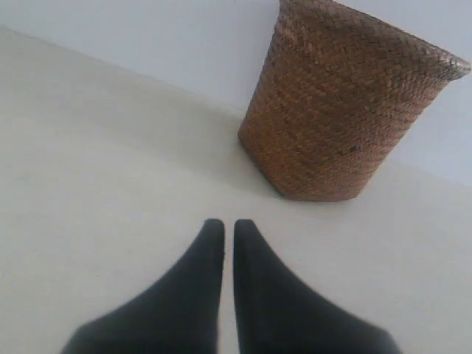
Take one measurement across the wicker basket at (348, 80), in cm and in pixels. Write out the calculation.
Actual size ≈ 24.9 cm
Edge pixels: (299, 199), (382, 21)
Size in the image = √((382 - 299)² + (199 - 21)²) = 196 px
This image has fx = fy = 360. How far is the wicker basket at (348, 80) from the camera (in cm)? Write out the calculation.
Depth = focal length × actual size / size in the image = 360 × 24.9 / 196 = 45.7 cm
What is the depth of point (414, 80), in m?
0.405
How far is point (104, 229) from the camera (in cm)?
35.1
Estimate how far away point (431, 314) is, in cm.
42.2
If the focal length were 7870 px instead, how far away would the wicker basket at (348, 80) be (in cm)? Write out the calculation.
Depth = focal length × actual size / size in the image = 7870 × 24.9 / 196 = 999.8 cm
